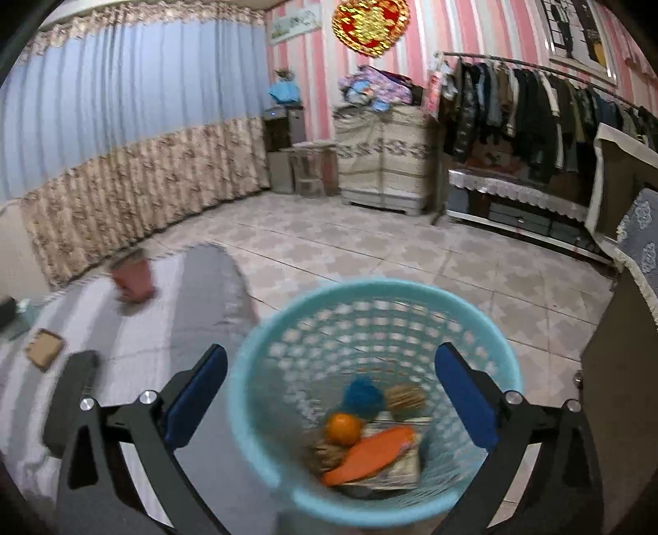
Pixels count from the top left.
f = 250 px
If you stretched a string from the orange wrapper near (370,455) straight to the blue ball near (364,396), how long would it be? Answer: 4.0 inches
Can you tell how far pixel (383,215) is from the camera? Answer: 77.9 inches
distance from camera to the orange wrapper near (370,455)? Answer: 9.7 inches
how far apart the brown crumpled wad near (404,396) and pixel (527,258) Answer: 59.6 inches
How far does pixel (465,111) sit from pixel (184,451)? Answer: 74.2 inches
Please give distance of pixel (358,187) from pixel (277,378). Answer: 79.4 inches
